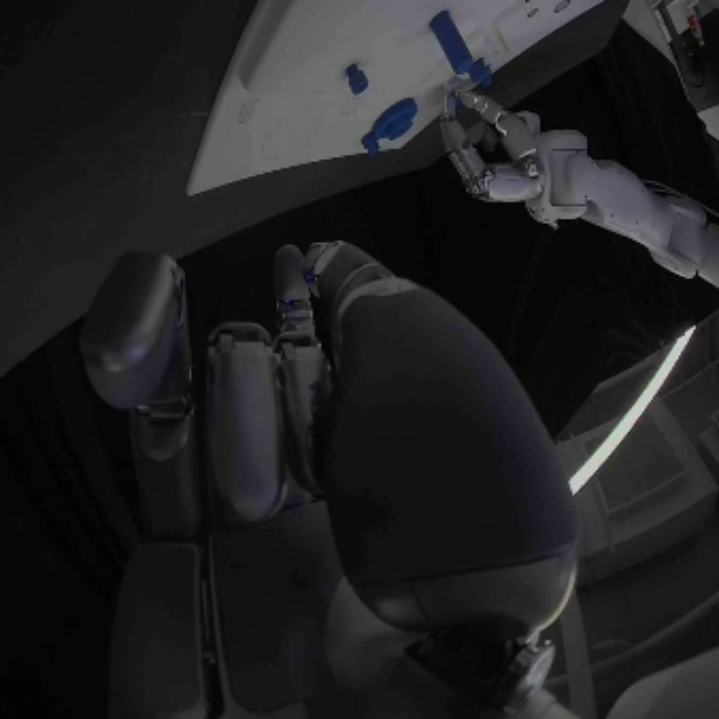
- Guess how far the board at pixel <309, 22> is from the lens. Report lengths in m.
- It's roughly 0.100 m from the lens.
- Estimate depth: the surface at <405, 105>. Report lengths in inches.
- 10.9 in or so.
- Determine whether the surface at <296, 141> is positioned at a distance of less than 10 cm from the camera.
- No.
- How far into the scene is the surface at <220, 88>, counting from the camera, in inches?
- I'd estimate 5.1 in.
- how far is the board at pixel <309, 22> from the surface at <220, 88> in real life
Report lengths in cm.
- roughly 6.7 cm
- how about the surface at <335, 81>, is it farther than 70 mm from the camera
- Yes.
